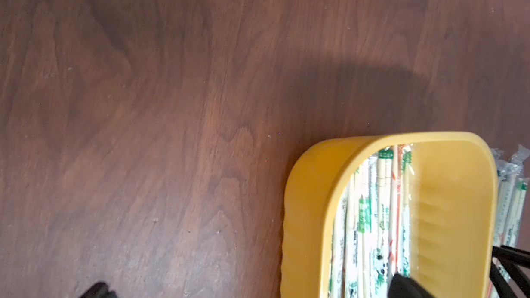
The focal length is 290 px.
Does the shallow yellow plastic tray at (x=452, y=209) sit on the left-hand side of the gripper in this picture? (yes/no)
No
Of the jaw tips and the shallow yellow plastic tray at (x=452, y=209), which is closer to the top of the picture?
The shallow yellow plastic tray at (x=452, y=209) is nearer the top of the picture than the jaw tips.
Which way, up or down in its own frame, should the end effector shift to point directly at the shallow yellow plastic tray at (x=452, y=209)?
The gripper should go down.
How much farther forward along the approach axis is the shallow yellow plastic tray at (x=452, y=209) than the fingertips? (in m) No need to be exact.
0.12 m or so.
